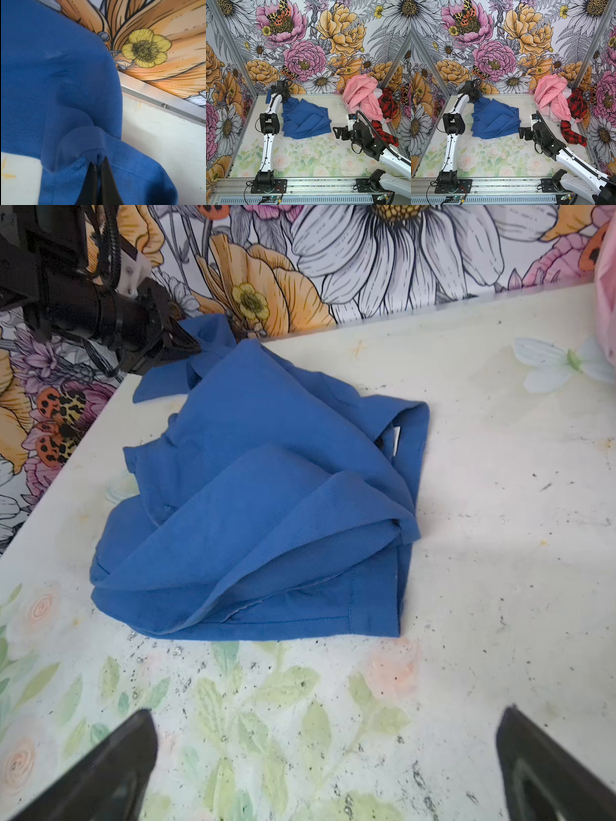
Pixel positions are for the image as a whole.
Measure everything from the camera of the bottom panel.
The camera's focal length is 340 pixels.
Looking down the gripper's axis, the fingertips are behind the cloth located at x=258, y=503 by 21 centimeters.
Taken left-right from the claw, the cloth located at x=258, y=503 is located 5 centimeters left.
